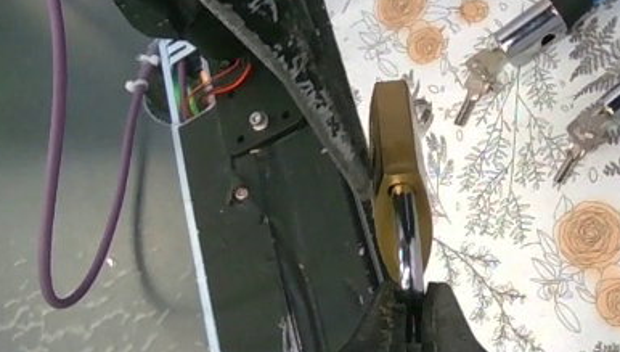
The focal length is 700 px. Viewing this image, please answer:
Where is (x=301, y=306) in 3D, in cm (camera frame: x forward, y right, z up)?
(46.0, -0.5, -8.6)

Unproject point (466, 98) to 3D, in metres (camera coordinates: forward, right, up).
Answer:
(0.441, 0.101, 0.050)

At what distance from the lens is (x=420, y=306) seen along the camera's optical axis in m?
0.12

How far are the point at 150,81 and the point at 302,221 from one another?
20.4cm

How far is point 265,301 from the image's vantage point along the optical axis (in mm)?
475

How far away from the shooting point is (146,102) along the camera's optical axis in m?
0.60

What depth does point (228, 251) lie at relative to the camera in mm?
503

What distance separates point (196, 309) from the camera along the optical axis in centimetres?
50.5

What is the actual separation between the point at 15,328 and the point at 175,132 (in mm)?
209

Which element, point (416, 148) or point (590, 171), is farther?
point (590, 171)

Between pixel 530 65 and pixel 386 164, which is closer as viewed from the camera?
pixel 386 164

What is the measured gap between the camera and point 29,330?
0.59m

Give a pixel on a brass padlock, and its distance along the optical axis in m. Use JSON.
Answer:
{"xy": [394, 159], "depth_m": 0.145}

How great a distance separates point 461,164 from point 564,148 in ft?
0.21

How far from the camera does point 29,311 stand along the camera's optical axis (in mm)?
596

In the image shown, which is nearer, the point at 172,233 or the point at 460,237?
the point at 460,237

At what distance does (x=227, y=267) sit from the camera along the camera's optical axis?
0.50 m

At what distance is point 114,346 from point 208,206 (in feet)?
0.41
